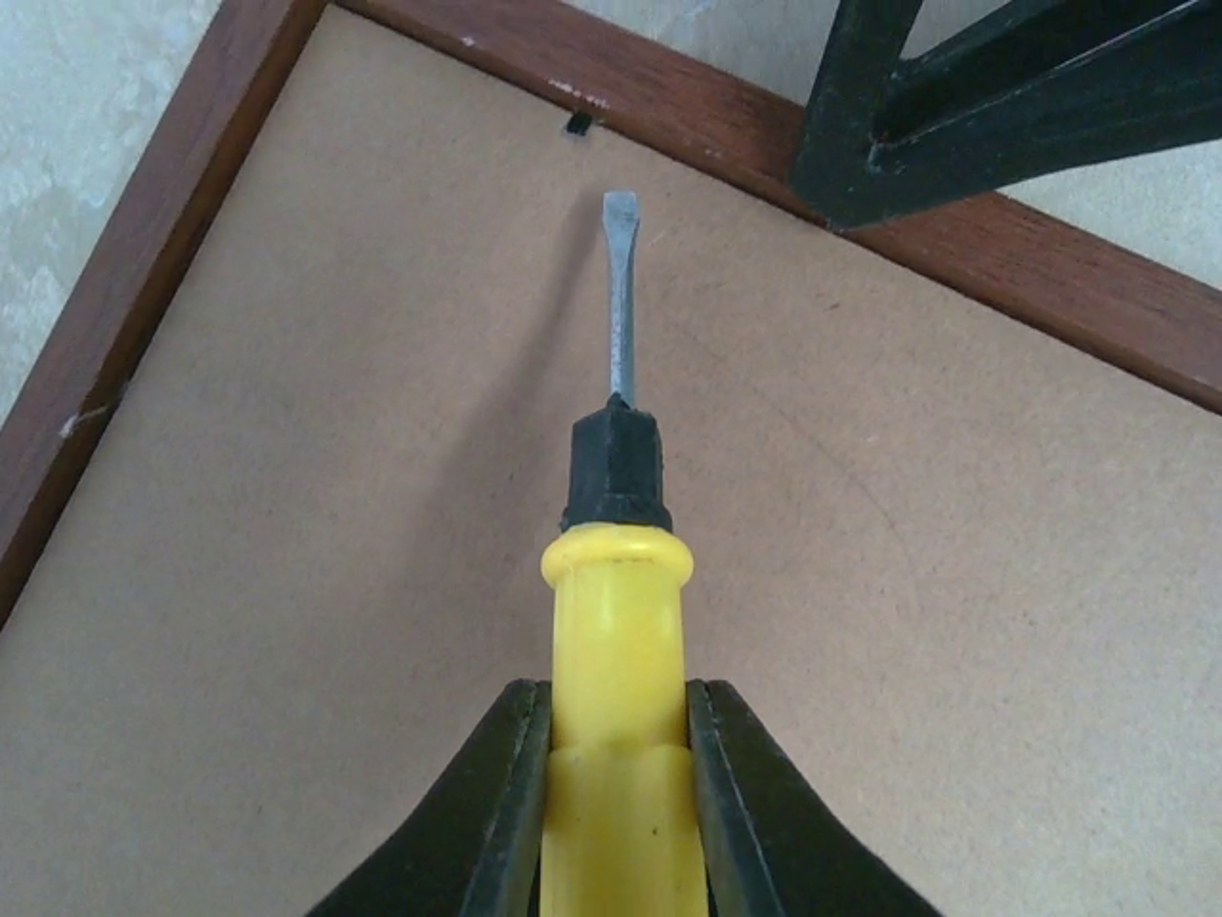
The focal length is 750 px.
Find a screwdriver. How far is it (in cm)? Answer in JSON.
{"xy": [621, 854], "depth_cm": 6.8}
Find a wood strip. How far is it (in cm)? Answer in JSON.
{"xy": [243, 62], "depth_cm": 15.5}
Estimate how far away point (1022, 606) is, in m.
0.129
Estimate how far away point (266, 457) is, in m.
0.155
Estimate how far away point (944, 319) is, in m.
0.133
